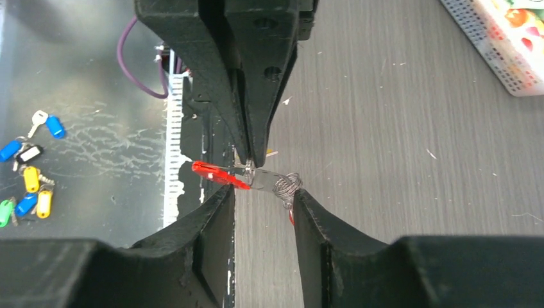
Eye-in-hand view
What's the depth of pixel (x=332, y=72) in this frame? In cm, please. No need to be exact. About 55 centimeters
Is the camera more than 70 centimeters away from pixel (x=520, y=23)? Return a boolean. False
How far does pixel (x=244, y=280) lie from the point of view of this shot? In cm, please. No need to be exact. About 49 centimeters
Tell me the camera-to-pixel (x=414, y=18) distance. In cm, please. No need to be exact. About 56 centimeters
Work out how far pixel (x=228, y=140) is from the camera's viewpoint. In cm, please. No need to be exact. About 53 centimeters
